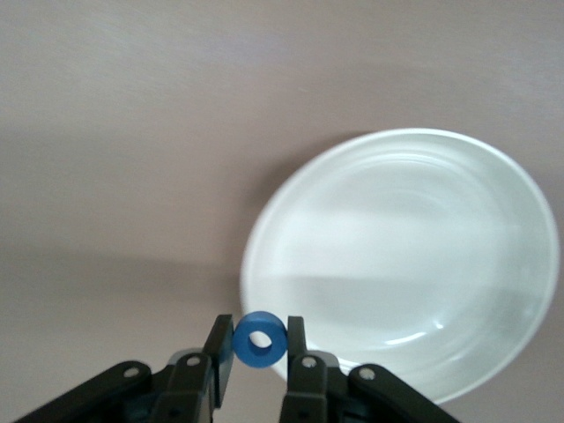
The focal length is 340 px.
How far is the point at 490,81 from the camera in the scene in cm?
20.5

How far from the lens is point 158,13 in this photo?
0.193 metres

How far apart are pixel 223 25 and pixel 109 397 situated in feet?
0.621

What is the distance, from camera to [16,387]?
0.262 m

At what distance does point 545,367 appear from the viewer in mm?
263

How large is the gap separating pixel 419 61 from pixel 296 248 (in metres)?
0.136

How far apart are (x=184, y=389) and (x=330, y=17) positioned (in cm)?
19.8

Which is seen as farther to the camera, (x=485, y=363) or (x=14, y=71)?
(x=485, y=363)

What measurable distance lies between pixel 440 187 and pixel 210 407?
181 mm

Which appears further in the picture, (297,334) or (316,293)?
(316,293)

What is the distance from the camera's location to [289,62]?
201 millimetres

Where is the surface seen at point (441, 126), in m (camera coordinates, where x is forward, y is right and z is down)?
(0.212, 0.099, -0.054)

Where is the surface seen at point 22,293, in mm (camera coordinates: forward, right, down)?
(240, -186, 57)

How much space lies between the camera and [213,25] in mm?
195

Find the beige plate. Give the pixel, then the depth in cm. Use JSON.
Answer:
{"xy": [493, 212], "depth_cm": 21.8}

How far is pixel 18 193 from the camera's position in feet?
0.723

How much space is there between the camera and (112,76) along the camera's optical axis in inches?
7.94

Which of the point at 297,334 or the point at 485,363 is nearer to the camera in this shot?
the point at 297,334
